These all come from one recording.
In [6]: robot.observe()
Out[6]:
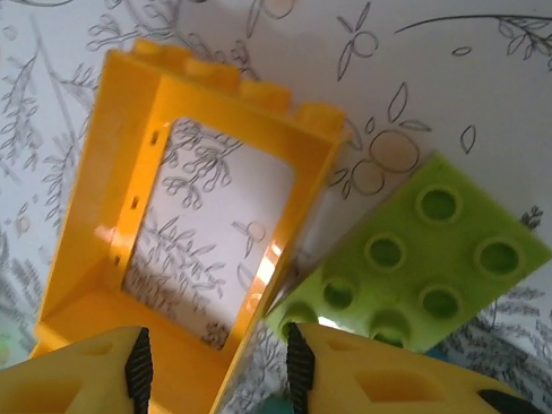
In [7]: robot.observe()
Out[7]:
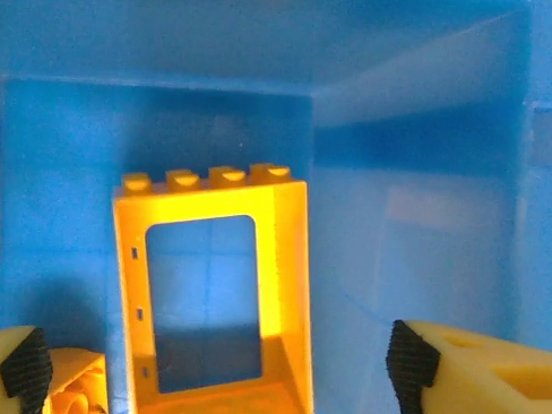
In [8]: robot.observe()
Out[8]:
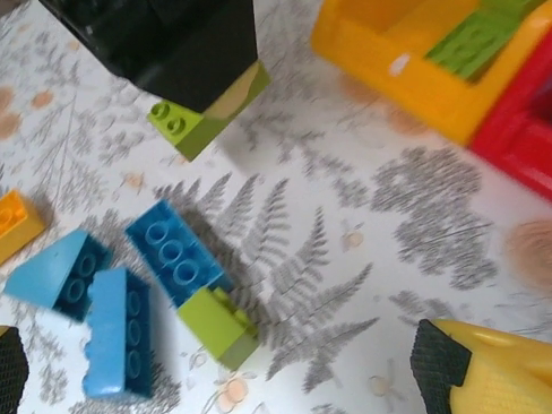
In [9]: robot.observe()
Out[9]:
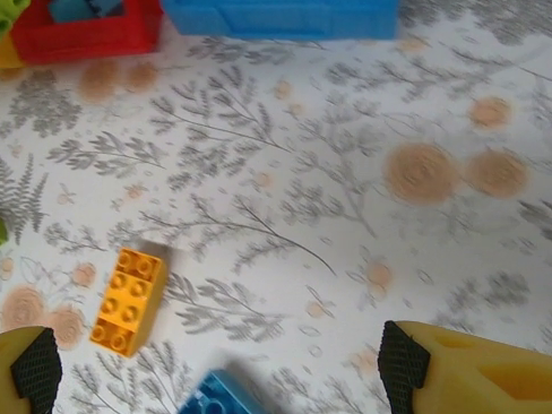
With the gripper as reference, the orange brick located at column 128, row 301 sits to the left.
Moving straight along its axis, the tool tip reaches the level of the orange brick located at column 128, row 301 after 6 inches.
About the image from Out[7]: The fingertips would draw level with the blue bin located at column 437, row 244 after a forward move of 1 inch.
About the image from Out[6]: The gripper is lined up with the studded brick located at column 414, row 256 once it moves 2 inches right and 0 inches up.
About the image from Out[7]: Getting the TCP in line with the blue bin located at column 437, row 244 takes 2 inches right and 0 inches up.
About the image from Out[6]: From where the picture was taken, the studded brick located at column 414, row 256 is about 4 inches away.
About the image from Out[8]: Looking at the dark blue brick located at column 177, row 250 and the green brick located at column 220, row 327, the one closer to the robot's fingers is the green brick.
